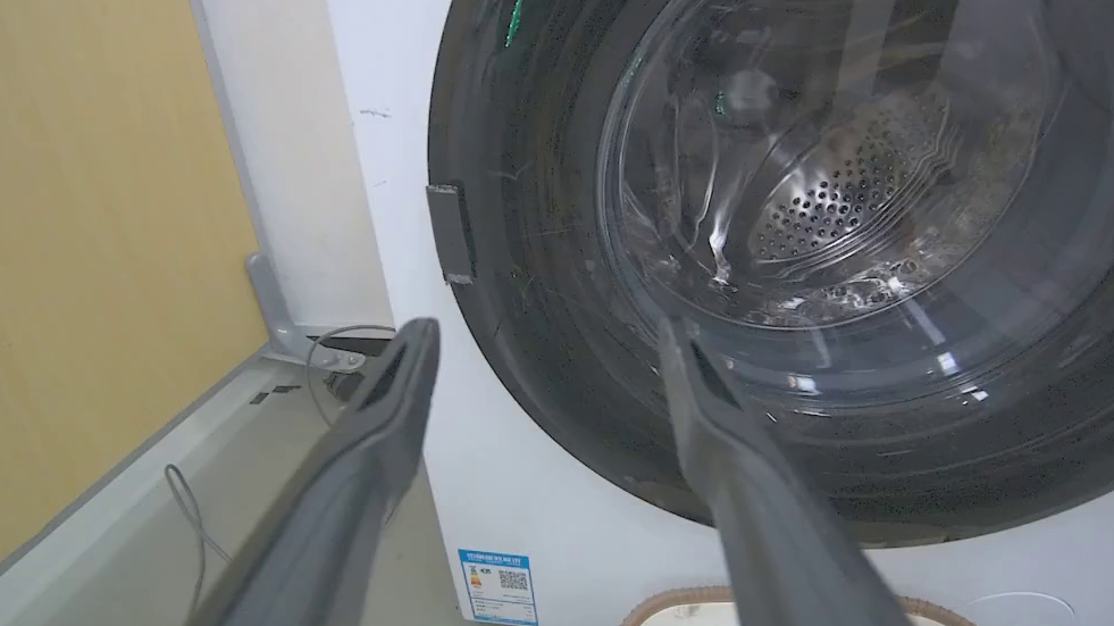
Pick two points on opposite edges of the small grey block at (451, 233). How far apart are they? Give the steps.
Physical size ≈ 6.2 cm
Opposite edges: (443, 184), (460, 285)
Size in pixels = √((460 − 443)² + (285 − 184)²) = 102 px
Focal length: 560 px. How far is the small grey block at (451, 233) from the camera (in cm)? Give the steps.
Distance = focal length × physical size ÷ size in pixels = 560 × 6.2 ÷ 102 = 34.0 cm
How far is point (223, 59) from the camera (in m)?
0.893
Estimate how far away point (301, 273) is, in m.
1.070
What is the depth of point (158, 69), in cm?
79.3
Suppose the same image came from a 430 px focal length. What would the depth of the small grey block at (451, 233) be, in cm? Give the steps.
Distance = focal length × physical size ÷ size in pixels = 430 × 6.2 ÷ 102 = 26.1 cm
